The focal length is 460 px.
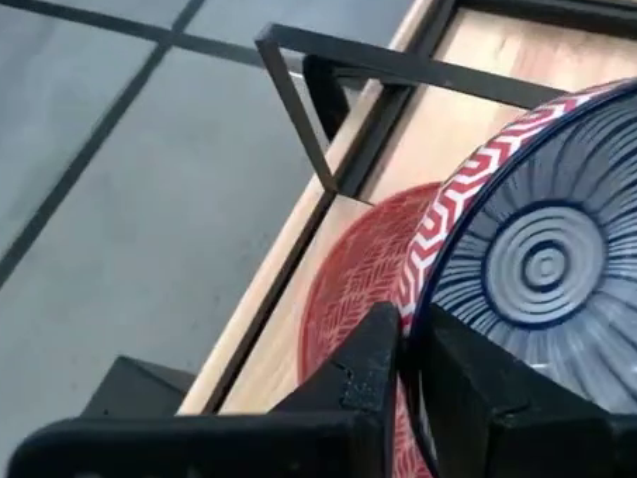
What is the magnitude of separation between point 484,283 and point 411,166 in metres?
0.247

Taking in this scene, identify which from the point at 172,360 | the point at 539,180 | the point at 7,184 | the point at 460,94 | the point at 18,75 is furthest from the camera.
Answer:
the point at 18,75

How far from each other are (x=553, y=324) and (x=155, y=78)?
1.833m

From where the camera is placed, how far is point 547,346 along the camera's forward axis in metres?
0.136

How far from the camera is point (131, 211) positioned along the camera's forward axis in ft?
4.864

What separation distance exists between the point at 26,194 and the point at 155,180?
48.0 cm

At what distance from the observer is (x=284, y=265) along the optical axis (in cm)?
32.8

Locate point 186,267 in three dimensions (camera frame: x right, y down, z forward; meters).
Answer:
(-0.371, 0.082, 1.336)

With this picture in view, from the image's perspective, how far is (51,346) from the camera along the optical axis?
1.350 metres

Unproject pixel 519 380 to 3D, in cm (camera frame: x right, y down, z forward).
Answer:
(3.0, 2.1, 6.4)

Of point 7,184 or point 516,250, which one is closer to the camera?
point 516,250

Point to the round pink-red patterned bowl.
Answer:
[350, 291]

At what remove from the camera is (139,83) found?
174.5 cm

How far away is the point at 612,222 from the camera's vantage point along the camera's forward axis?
13.1 centimetres

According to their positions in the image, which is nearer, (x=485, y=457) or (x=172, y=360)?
(x=485, y=457)

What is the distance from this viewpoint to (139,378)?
644mm

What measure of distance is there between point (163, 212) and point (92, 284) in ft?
0.953

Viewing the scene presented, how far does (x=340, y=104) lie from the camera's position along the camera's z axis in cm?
40.7
